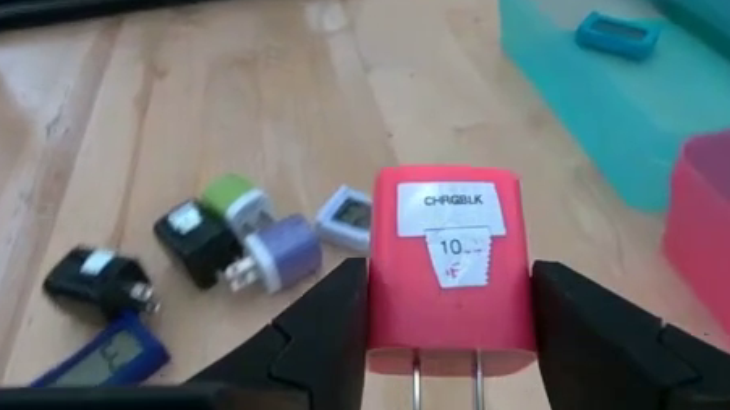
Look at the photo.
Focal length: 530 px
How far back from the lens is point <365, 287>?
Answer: around 93 mm
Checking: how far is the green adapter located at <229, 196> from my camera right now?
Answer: around 318 mm
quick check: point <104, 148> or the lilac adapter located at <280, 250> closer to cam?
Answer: the lilac adapter located at <280, 250>
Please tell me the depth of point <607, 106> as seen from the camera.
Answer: around 304 mm
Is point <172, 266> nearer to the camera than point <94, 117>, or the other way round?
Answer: point <172, 266>
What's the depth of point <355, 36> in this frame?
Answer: around 503 mm
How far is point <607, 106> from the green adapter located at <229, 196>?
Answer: around 233 mm
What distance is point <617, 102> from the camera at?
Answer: around 293 mm
